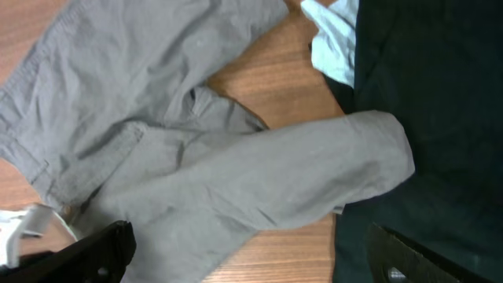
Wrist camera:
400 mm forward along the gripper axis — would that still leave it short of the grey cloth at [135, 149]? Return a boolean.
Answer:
False
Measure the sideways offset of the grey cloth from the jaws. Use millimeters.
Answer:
left: 176
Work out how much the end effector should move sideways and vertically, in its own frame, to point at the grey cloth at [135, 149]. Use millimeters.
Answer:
left: 176, then down: 103
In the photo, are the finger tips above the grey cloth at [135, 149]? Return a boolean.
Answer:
False
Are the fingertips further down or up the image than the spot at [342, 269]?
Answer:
Up
